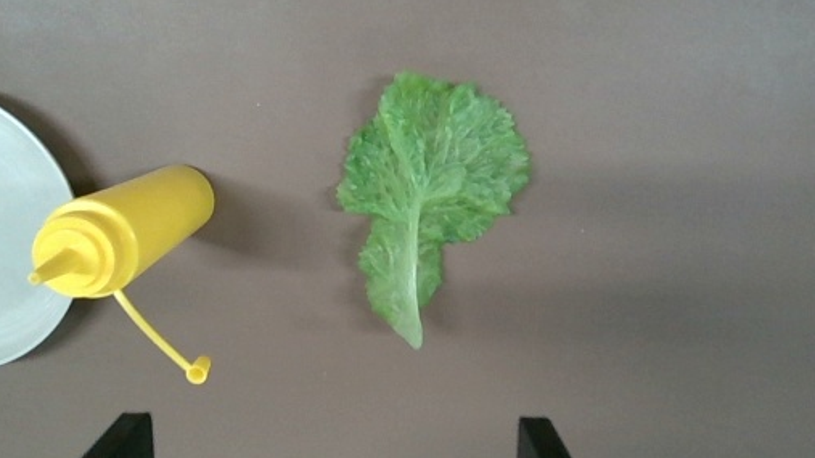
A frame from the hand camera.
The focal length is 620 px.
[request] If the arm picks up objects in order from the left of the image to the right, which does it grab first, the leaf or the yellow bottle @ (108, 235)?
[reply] the yellow bottle
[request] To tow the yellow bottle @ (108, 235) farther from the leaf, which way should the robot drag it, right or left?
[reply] left
